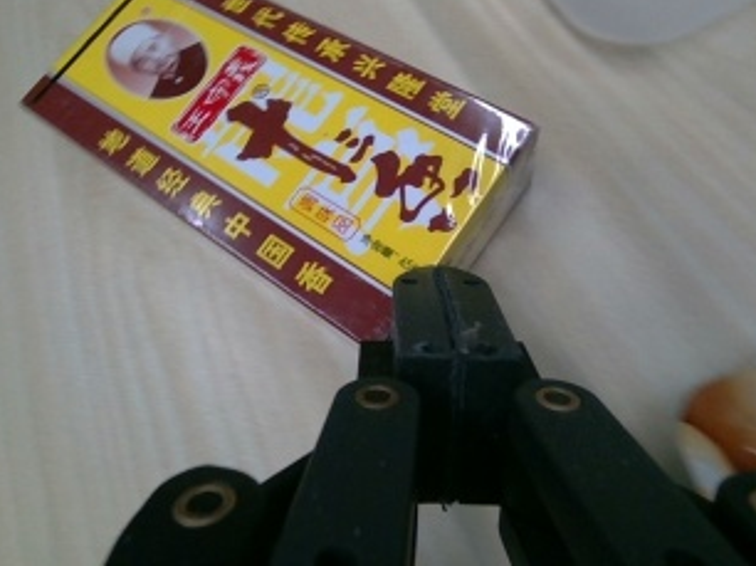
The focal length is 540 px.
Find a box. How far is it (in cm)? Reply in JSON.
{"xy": [334, 164], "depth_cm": 14.4}
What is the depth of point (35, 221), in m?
0.159
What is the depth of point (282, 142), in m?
0.149
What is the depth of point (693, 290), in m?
0.118
